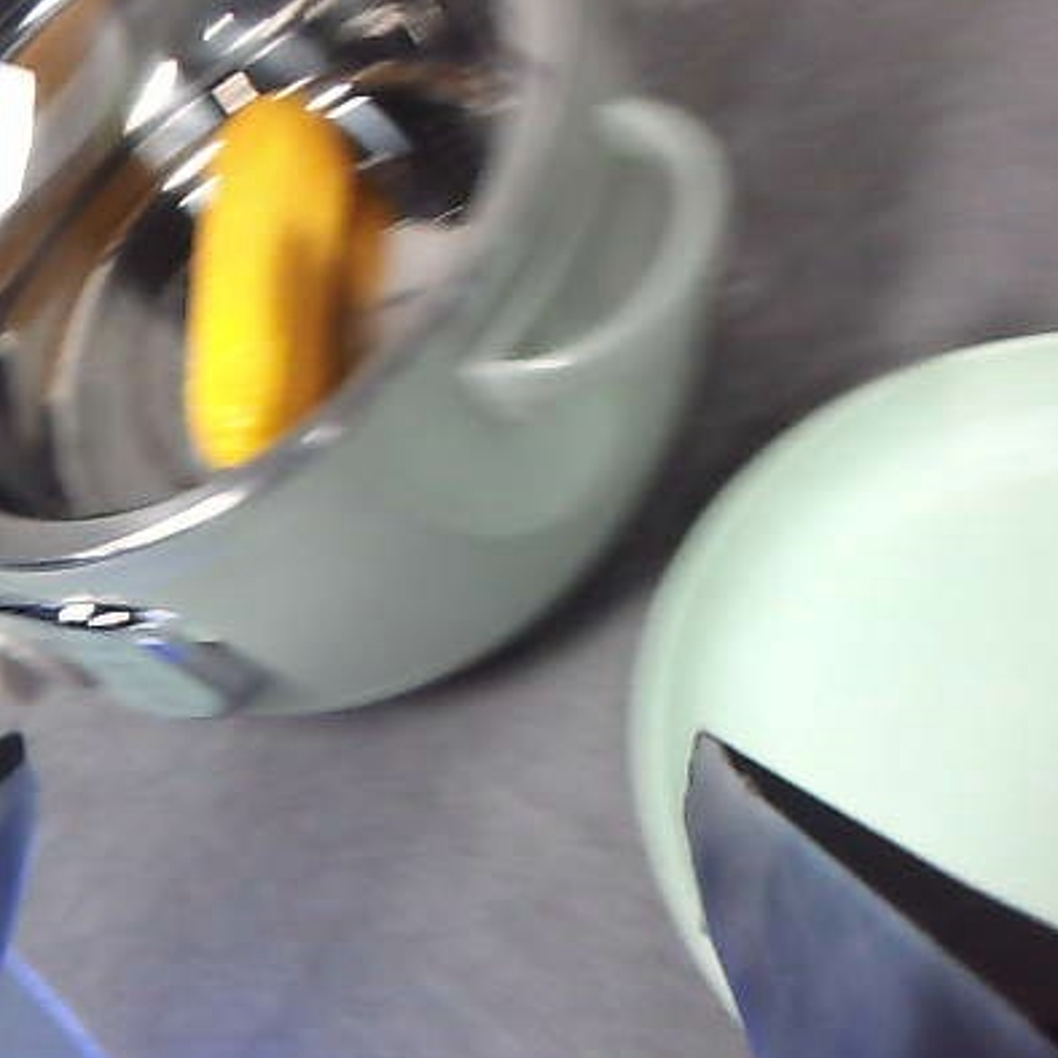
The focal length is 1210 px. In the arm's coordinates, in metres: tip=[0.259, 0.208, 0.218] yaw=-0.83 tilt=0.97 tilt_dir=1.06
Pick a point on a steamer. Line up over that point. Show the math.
Steamer: at (369, 538)
Going straight down, the gripper lands at: (702, 1037)
Gap right in the picture ≈ -0.042 m
Gap up in the picture ≈ 0.093 m
Picture right, in the arm's axes = (cos(yaw), sin(yaw)) = (cos(-0.83), sin(-0.83)) = (0.675, -0.738)
Picture up, in the arm's axes = (-sin(yaw), cos(yaw)) = (0.738, 0.675)
Move = gap right × picture right + gap up × picture up = -0.042 × (0.675, -0.738) + 0.093 × (0.738, 0.675) = (0.040, 0.094) m
Goal = tip + move = (0.259, 0.208) + (0.040, 0.094) = (0.299, 0.302) m
Length of the move = √(0.040² + 0.094²) = 0.102 m
Lined up already (within 0.02 m)? 0.102 ≥ 0.02, so no
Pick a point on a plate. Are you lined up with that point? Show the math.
Plate: at (984, 640)
Going straight down, the gripper lands at: (702, 1037)
Gap right in the picture ≈ 0.083 m
Gap up in the picture ≈ 0.086 m
Picture right, in the arm's axes = (cos(yaw), sin(yaw)) = (cos(-0.83), sin(-0.83)) = (0.675, -0.738)
Picture up, in the arm's axes = (-sin(yaw), cos(yaw)) = (0.738, 0.675)
Move = gap right × picture right + gap up × picture up = 0.083 × (0.675, -0.738) + 0.086 × (0.738, 0.675) = (0.119, -0.003) m
Goal = tip + move = (0.259, 0.208) + (0.119, -0.003) = (0.378, 0.205) m
Length of the move = √(0.119² + (-0.003)²) = 0.119 m
Lined up (within 0.02 m)? 0.119 ≥ 0.02, so no
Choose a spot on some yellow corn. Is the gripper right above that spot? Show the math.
Yellow corn: at (261, 277)
Going straight down, the gripper lands at: (702, 1037)
Gap right in the picture ≈ -0.082 m
Gap up in the picture ≈ 0.196 m
Picture right, in the arm's axes = (cos(yaw), sin(yaw)) = (cos(-0.83), sin(-0.83)) = (0.675, -0.738)
Picture up, in the arm's axes = (-sin(yaw), cos(yaw)) = (0.738, 0.675)
Move = gap right × picture right + gap up × picture up = -0.082 × (0.675, -0.738) + 0.196 × (0.738, 0.675) = (0.089, 0.193) m
Goal = tip + move = (0.259, 0.208) + (0.089, 0.193) = (0.348, 0.401) m
Length of the move = √(0.089² + 0.193²) = 0.213 m
Lined up (within 0.02 m)? 0.213 ≥ 0.02, so no
